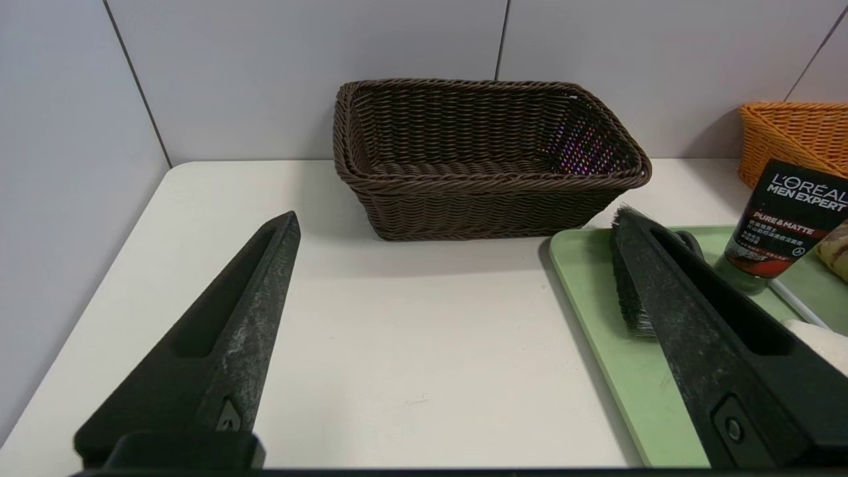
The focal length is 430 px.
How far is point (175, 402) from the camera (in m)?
0.064
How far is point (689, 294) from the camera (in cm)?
8.6
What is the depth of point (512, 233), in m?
0.451
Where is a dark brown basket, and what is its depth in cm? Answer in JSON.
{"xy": [478, 159], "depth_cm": 55.2}
